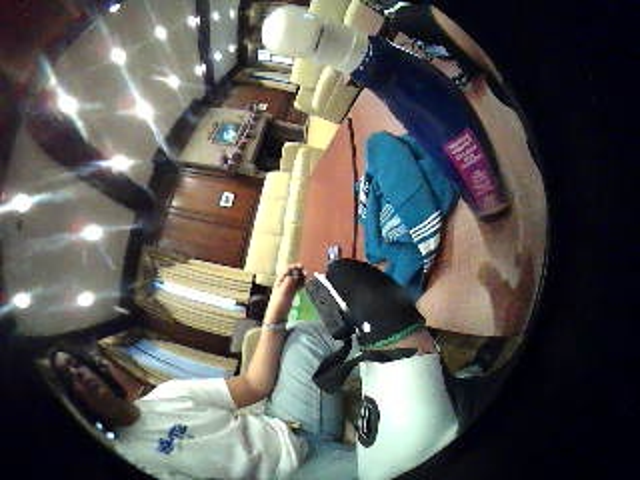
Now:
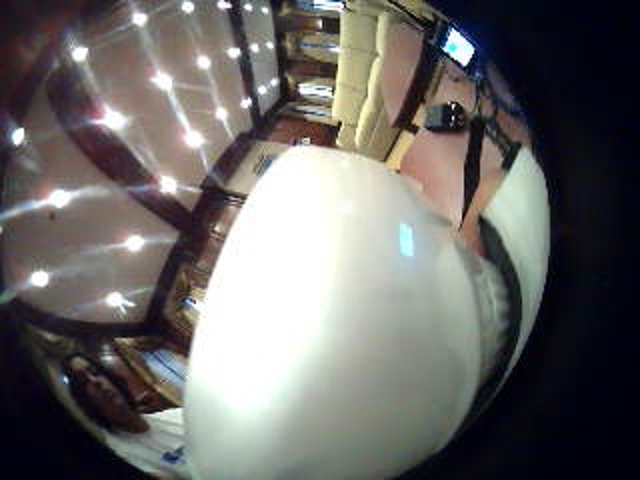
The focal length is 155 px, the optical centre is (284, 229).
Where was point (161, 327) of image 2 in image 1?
[136, 316]
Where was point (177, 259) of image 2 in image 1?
[137, 241]
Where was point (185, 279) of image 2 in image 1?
[149, 261]
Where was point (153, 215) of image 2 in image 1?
[107, 198]
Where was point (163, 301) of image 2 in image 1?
[132, 289]
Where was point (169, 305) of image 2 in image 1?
[138, 291]
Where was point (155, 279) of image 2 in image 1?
[119, 267]
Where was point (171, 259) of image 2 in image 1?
[131, 242]
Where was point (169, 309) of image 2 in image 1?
[139, 296]
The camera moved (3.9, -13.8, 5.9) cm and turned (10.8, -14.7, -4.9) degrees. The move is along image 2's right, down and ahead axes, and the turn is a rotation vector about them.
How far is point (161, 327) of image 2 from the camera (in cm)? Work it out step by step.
In image 1: (136, 316)
Lens distortion: too large to triangulate
Depth ≈ 334.4 cm
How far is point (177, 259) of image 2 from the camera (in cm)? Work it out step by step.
In image 1: (137, 241)
Lens distortion: too large to triangulate
Depth ≈ 408.3 cm
